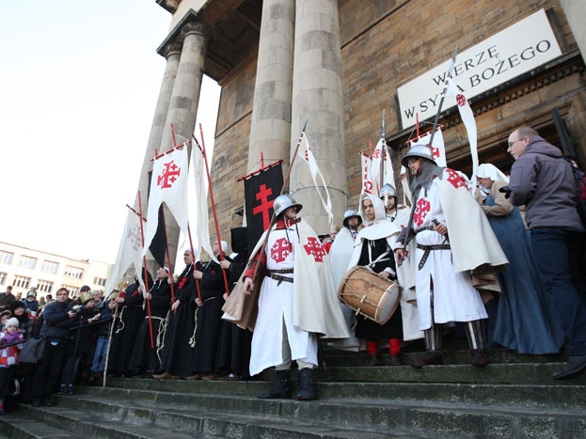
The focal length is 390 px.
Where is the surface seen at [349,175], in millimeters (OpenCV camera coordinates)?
(1483, -1166, 10408)

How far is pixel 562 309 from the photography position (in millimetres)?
2665

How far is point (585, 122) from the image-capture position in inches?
268

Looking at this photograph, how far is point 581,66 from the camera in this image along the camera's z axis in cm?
704

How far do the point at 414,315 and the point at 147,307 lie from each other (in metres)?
4.47

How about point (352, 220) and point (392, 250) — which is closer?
point (392, 250)

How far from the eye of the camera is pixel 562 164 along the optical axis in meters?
3.02

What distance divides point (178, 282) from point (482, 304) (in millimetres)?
4439

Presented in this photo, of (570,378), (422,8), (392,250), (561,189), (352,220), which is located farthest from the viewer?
(422,8)

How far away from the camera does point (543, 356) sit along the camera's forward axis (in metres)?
3.15

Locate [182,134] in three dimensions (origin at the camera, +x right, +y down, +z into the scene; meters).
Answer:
(-3.71, -2.85, 13.19)

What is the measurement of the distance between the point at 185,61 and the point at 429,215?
13.3 metres

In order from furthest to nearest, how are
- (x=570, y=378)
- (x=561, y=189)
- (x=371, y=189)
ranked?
(x=371, y=189)
(x=561, y=189)
(x=570, y=378)

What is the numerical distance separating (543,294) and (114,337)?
6.45 m

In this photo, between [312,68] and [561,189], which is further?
[312,68]

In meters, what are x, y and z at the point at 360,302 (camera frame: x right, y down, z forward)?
(0.62, 0.76, 3.64)

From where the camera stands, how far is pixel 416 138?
766cm

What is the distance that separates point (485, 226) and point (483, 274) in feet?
1.46

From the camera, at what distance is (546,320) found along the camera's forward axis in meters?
3.29

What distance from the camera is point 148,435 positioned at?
3.05 meters

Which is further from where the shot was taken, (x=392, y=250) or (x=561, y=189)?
(x=392, y=250)

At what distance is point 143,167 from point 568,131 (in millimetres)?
11592

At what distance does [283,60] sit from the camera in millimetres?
10114
